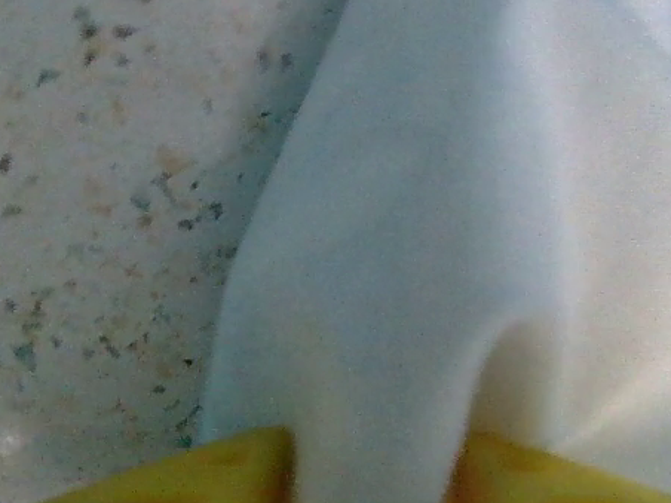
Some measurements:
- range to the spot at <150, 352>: 9.0cm
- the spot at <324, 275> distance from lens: 8.1cm
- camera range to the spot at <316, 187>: 8.1cm
